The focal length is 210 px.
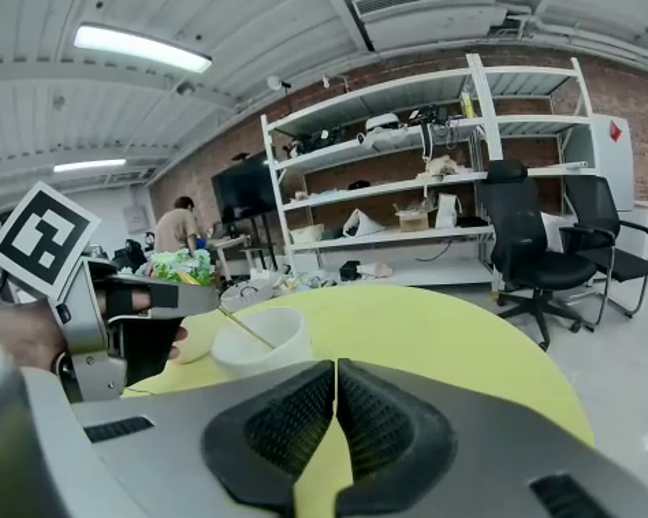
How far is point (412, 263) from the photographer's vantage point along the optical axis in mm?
2290

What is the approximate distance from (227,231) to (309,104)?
2.296m

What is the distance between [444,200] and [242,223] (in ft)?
9.490

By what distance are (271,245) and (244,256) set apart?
0.968 meters

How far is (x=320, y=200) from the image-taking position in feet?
6.680

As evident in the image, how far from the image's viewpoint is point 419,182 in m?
1.595

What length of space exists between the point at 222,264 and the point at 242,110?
8.056 ft

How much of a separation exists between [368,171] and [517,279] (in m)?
1.950

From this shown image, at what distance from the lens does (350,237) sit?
200.5 cm

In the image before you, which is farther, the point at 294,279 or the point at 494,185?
the point at 294,279

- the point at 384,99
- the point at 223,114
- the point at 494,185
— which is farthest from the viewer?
the point at 223,114

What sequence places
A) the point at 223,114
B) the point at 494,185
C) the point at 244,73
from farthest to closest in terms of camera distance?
the point at 223,114, the point at 244,73, the point at 494,185

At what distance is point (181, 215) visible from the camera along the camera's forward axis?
213.8cm

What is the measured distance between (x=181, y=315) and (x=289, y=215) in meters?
2.915

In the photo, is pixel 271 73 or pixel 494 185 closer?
pixel 494 185

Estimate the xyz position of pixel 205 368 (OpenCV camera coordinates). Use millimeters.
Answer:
(-210, 193, 317)

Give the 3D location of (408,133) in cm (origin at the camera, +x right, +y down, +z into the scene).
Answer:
(68.1, -103.7, 146.5)

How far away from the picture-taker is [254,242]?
10.370ft

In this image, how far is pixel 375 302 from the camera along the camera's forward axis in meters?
0.452

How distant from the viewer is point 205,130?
3.197 metres

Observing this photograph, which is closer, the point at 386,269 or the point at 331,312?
the point at 331,312

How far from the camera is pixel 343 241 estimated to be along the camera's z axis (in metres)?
2.024

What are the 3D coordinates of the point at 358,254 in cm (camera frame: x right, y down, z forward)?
(45.7, -5.3, 268.6)
